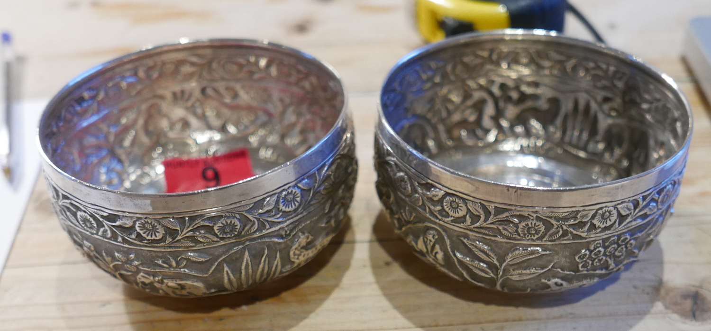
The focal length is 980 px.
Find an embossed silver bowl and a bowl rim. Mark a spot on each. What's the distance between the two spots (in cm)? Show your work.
Embossed silver bowl: at (529, 158), depth ≈ 42.1 cm
Bowl rim: at (534, 37), depth ≈ 40.5 cm
Gap across the image ≈ 5.0 cm
Depth gap = 42.1 - 40.5 = 1.6 cm
Distance = √(gap across the image² + depth gap²) = √(5.0² + 1.6²) = 5.2 cm
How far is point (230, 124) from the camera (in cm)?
43.9
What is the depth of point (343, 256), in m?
0.381
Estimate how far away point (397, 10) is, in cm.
54.2
